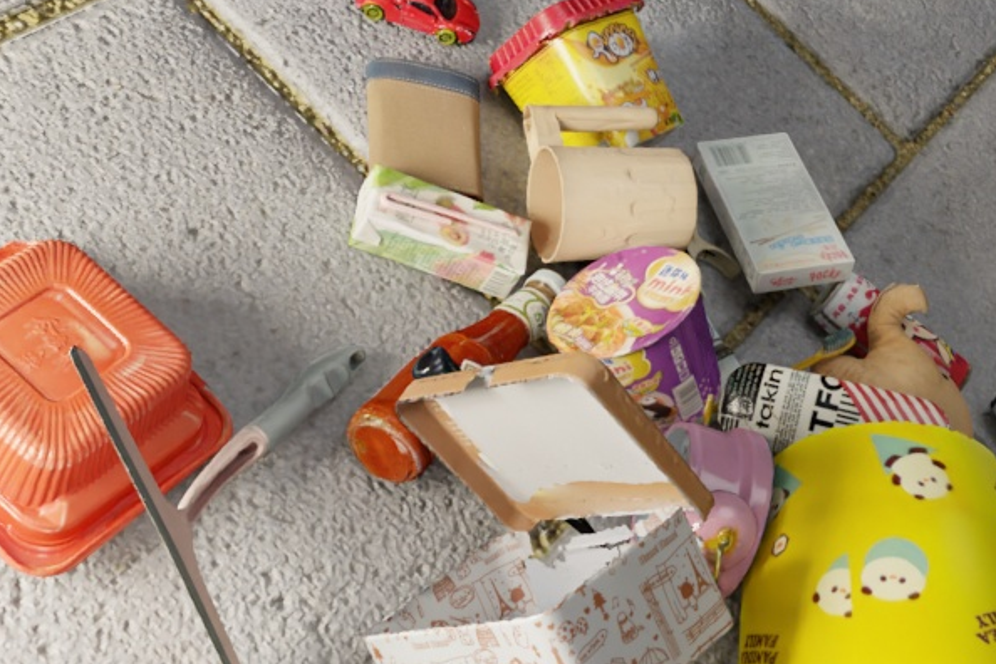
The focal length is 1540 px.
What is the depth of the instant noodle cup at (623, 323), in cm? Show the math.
Endpoints: (546, 334), (714, 335)
True size ≈ 11.7 cm
Apparent size = √((714 − 546)² + (335 − 334)²) = 168 px
Depth = focal length × true size / apparent size = 1540 × 11.7 / 168 = 107.2 cm
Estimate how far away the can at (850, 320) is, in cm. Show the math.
Endpoints: (830, 285), (961, 389)
True size ≈ 13.7 cm
Apparent size = √((961 − 830)² + (389 − 285)²) = 167 px
Depth = focal length × true size / apparent size = 1540 × 13.7 / 167 = 126.3 cm
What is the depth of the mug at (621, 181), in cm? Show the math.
Endpoints: (525, 189), (697, 189)
True size ≈ 12.6 cm
Apparent size = 697 − 525 = 172 px
Depth = focal length × true size / apparent size = 1540 × 12.6 / 172 = 112.8 cm
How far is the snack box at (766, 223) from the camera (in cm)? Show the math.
Endpoints: (736, 137), (807, 287)
True size ≈ 13.6 cm
Apparent size = √((807 − 736)² + (287 − 137)²) = 166 px
Depth = focal length × true size / apparent size = 1540 × 13.6 / 166 = 126.2 cm
